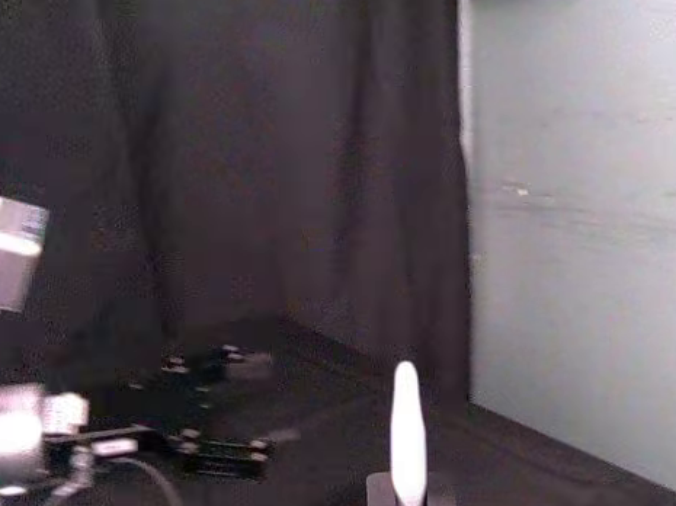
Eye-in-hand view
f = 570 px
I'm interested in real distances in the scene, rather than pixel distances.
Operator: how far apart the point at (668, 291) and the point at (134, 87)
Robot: 29.0 in.
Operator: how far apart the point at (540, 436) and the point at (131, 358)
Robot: 21.5 in.
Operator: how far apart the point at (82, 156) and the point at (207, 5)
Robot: 10.1 in.
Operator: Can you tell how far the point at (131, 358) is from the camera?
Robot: 31.2 in.
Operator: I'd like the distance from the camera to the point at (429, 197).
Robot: 36.0 in.
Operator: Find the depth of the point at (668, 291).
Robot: 27.8 in.
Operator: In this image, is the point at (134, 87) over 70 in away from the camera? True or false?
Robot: False.
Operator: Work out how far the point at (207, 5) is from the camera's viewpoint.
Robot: 30.6 in.
